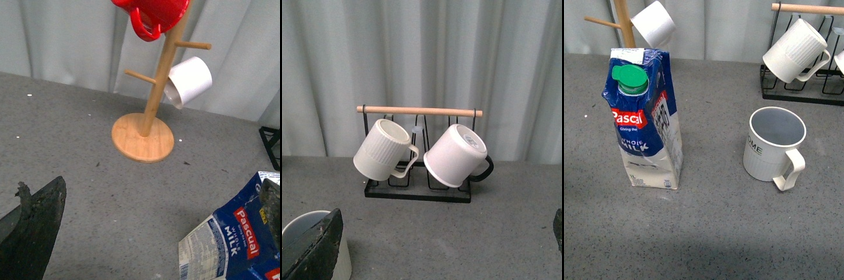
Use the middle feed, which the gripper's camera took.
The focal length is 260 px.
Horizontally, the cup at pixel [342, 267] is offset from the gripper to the left.
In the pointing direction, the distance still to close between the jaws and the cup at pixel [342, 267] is 14.9 cm.
